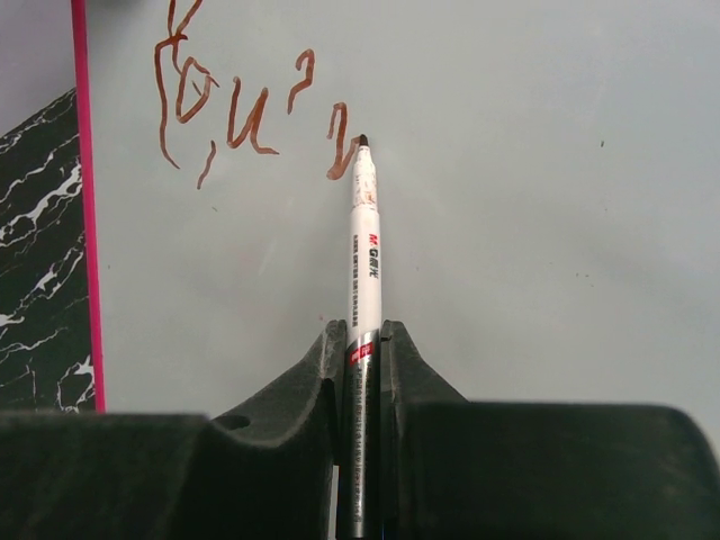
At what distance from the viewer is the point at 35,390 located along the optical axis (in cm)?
34.2

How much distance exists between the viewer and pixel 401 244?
0.19 metres

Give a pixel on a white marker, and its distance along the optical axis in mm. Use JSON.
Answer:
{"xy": [366, 236], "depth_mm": 149}

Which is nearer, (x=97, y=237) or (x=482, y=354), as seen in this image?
(x=482, y=354)

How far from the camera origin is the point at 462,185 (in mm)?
171

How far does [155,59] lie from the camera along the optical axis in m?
0.19

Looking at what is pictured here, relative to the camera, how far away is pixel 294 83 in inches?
7.04

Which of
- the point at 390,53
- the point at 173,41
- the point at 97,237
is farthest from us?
the point at 97,237

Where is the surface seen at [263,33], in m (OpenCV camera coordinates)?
(-0.034, -0.084, 0.176)

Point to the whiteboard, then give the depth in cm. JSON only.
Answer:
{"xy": [611, 248], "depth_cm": 16.1}

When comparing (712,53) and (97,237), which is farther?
(97,237)

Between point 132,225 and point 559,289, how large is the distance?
18.4 centimetres

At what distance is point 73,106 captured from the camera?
1.584 feet

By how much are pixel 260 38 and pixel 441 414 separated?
175mm

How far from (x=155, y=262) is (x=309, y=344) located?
0.264 ft

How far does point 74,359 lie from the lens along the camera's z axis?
352 millimetres

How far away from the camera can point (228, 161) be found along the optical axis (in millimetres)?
198

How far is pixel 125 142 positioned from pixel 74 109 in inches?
13.19

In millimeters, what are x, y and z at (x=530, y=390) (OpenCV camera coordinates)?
(67, 48, 188)
